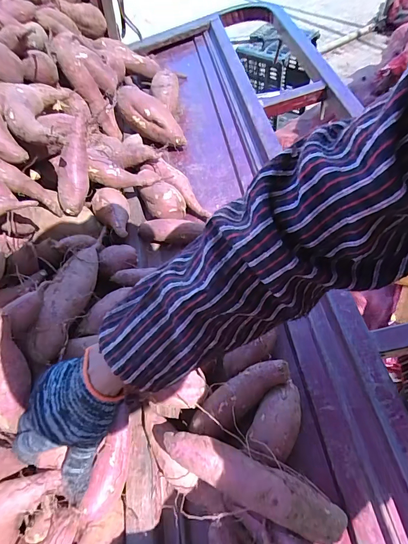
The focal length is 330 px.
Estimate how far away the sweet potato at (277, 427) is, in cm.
37.2
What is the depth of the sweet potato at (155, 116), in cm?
72.4
